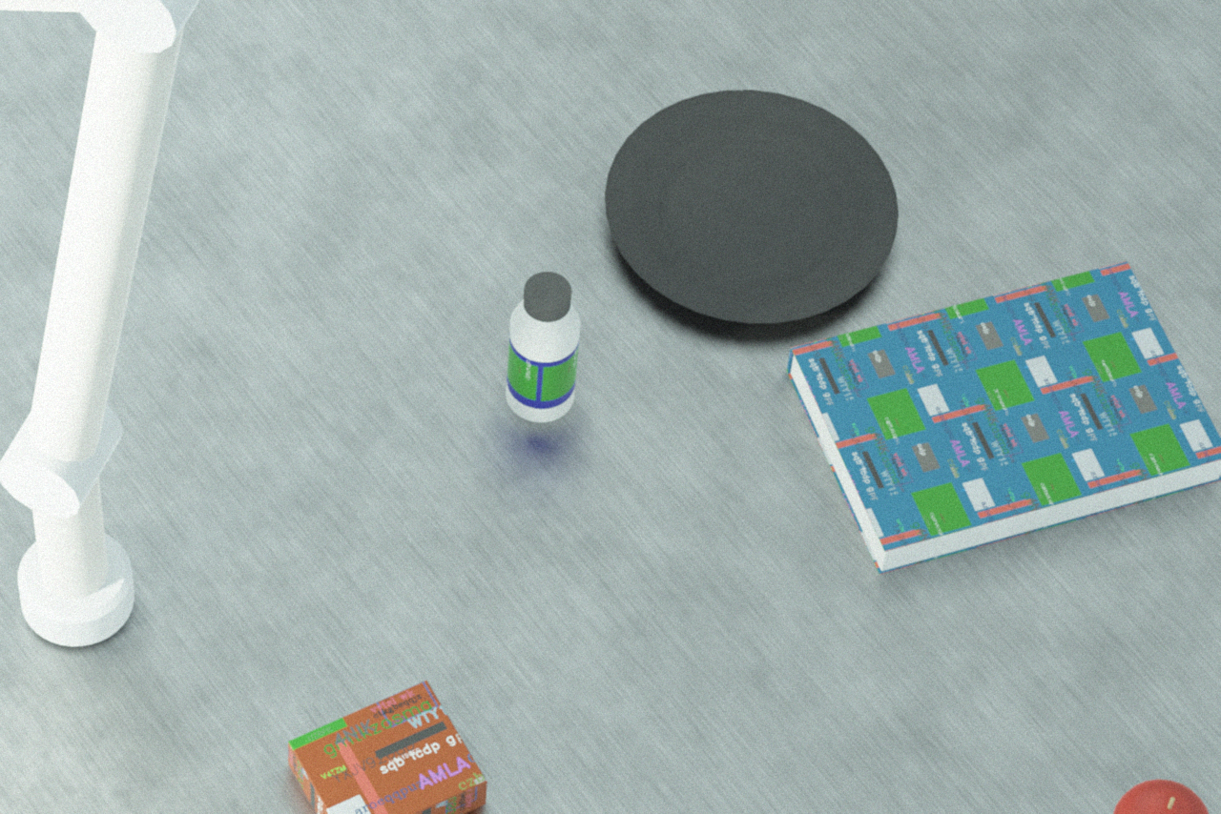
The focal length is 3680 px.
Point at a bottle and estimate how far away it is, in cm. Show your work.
Location: (543, 350)
Endpoints: (508, 344), (577, 349)
Span in pixels = √((577 - 508)² + (349 - 344)²) = 69 px
Real span ≈ 4.3 cm
Distance from the camera = focal length · real span / span in pixels = 3680 · 4.3 / 69 = 229.3 cm
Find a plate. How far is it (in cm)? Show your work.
Location: (751, 206)
Endpoints: (606, 206), (897, 206)
Span in pixels = 897 - 606 = 291 px
Real span ≈ 19.6 cm
Distance from the camera = focal length · real span / span in pixels = 3680 · 19.6 / 291 = 247.9 cm
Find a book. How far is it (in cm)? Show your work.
Location: (1004, 416)
Endpoints: (828, 462), (1182, 365)
Span in pixels = √((1182 - 828)² + (462 - 365)²) = 367 px
Real span ≈ 24.3 cm
Distance from the camera = focal length · real span / span in pixels = 3680 · 24.3 / 367 = 243.7 cm
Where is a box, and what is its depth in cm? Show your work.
Location: (389, 761)
Endpoints: (312, 805), (461, 739)
Span in pixels = √((461 - 312)² + (805 - 739)²) = 163 px
Real span ≈ 9.7 cm
Distance from the camera = focal length · real span / span in pixels = 3680 · 9.7 / 163 = 219.0 cm
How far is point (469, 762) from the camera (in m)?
2.19
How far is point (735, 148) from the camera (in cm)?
250.4
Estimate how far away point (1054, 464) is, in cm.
234.2
